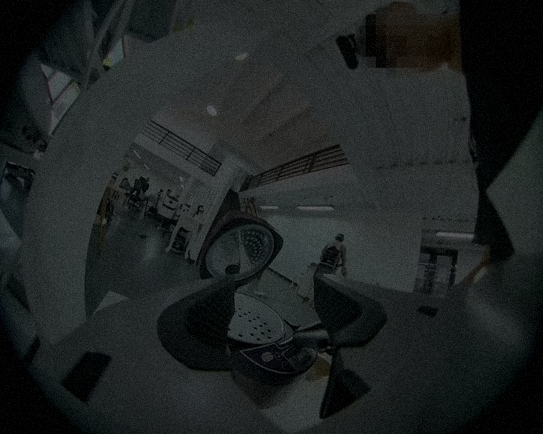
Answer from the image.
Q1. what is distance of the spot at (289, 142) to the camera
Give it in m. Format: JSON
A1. {"result_m": 6.40}

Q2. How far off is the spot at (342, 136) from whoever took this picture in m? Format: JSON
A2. {"result_m": 1.36}

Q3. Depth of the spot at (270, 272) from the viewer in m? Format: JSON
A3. {"result_m": 3.93}

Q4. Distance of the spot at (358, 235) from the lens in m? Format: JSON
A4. {"result_m": 2.71}

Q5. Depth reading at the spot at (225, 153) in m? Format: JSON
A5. {"result_m": 6.73}

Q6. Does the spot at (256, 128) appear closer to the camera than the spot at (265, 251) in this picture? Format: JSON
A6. {"result": false}

